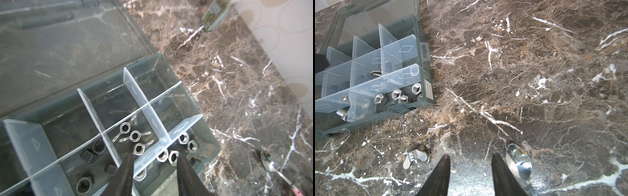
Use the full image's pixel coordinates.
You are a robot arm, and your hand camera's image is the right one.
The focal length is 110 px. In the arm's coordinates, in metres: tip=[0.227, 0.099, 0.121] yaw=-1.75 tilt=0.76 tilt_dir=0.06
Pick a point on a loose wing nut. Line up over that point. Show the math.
Loose wing nut: pixel (415, 157)
Going straight down, the gripper lands at: (483, 143)
Offset right in the image ≈ -0.126 m
Offset up in the image ≈ -0.022 m
Image right, in the arm's axes = (cos(yaw), sin(yaw)) = (cos(-1.75), sin(-1.75)) = (-0.178, -0.984)
Image up, in the arm's axes = (-sin(yaw), cos(yaw)) = (0.984, -0.178)
Move = offset right × image right + offset up × image up = -0.126 × (-0.178, -0.984) + (-0.022) × (0.984, -0.178) = (0.001, 0.128) m
Target = tip + move = (0.227, 0.099) + (0.001, 0.128) = (0.228, 0.227) m
Length of the move = √(0.001² + 0.128²) = 0.128 m
Lined up before moving (within 0.02 m)? 0.128 ≥ 0.02, so no
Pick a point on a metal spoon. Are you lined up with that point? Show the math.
Metal spoon: pixel (518, 161)
Going straight down, the gripper lands at: (483, 143)
Offset right in the image ≈ 0.056 m
Offset up in the image ≈ -0.022 m
Image right, in the arm's axes = (cos(yaw), sin(yaw)) = (cos(-1.75), sin(-1.75)) = (-0.178, -0.984)
Image up, in the arm's axes = (-sin(yaw), cos(yaw)) = (0.984, -0.178)
Move = offset right × image right + offset up × image up = 0.056 × (-0.178, -0.984) + (-0.022) × (0.984, -0.178) = (-0.032, -0.051) m
Target = tip + move = (0.227, 0.099) + (-0.032, -0.051) = (0.195, 0.048) m
Length of the move = √((-0.032)² + (-0.051)²) = 0.060 m
Lined up (within 0.02 m)? 0.060 ≥ 0.02, so no
